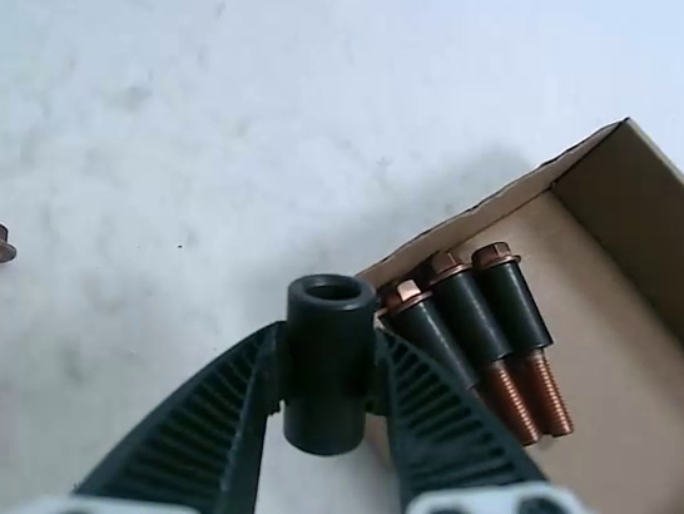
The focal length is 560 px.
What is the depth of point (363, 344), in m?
0.124
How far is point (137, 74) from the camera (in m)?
0.240
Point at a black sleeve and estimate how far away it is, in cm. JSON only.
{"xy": [327, 374], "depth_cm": 12.4}
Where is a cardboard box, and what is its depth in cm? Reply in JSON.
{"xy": [655, 242], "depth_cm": 23.8}
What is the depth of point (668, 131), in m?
0.311
